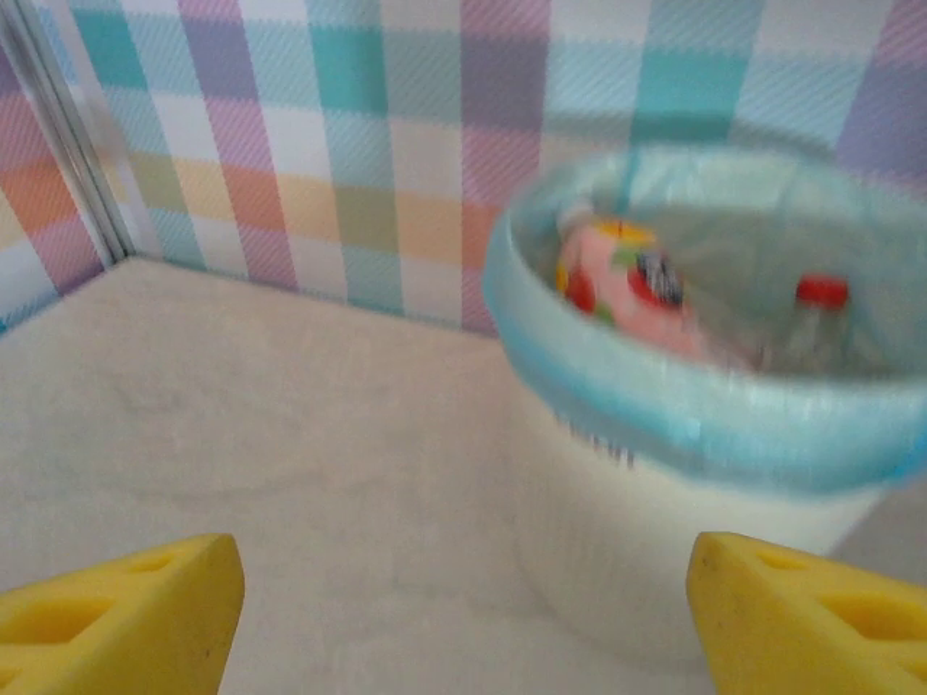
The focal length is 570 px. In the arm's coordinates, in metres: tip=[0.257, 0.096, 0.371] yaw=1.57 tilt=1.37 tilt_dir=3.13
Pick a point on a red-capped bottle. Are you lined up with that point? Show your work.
Red-capped bottle: pixel (819, 312)
Going straight down, the gripper lands: below the picture
Error right in the picture ≈ 0.247 m
Error up in the picture ≈ 0.269 m
Picture right, in the arm's axes = (cos(yaw), sin(yaw)) = (cos(1.57), sin(1.57)) = (0.001, 1.000)
Picture up, in the arm's axes = (-sin(yaw), cos(yaw)) = (-1.000, 0.001)
Move = error right × picture right + error up × picture up = 0.247 × (0.001, 1.000) + 0.269 × (-1.000, 0.001) = (-0.269, 0.247) m
New position = tip + move = (0.257, 0.096) + (-0.269, 0.247) = (-0.012, 0.343) m
Length of the move = √((-0.269)² + 0.247²) = 0.365 m
Lined up (within 0.02 m)? 0.365 ≥ 0.02, so no
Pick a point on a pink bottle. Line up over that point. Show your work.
Pink bottle: pixel (623, 283)
Going straight down, the gripper lands: below the picture
Error right in the picture ≈ 0.092 m
Error up in the picture ≈ 0.222 m
Picture right, in the arm's axes = (cos(yaw), sin(yaw)) = (cos(1.57), sin(1.57)) = (0.001, 1.000)
Picture up, in the arm's axes = (-sin(yaw), cos(yaw)) = (-1.000, 0.001)
Move = error right × picture right + error up × picture up = 0.092 × (0.001, 1.000) + 0.222 × (-1.000, 0.001) = (-0.222, 0.092) m
New position = tip + move = (0.257, 0.096) + (-0.222, 0.092) = (0.035, 0.188) m
Length of the move = √((-0.222)² + 0.092²) = 0.240 m
Lined up before the move (within 0.02 m)? 0.240 ≥ 0.02, so no
